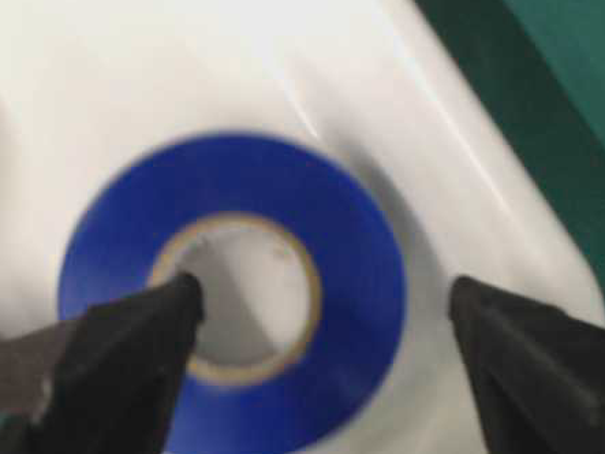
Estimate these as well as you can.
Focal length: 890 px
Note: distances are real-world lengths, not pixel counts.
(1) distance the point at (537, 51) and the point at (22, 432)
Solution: ~180mm
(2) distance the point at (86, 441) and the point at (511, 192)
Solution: ~105mm
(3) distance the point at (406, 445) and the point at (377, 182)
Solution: ~63mm
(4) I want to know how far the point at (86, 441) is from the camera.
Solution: ~101mm
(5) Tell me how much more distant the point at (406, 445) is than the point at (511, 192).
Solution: ~28mm
